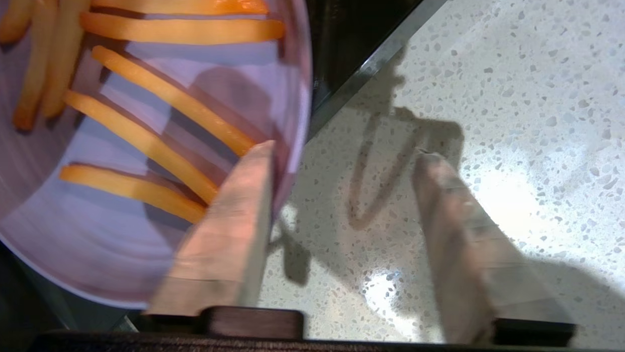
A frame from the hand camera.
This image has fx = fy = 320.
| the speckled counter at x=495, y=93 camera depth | 16 centimeters |
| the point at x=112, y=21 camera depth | 14 centimeters |
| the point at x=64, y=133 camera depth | 16 centimeters |
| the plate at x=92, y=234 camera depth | 16 centimeters |
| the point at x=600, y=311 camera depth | 16 centimeters |
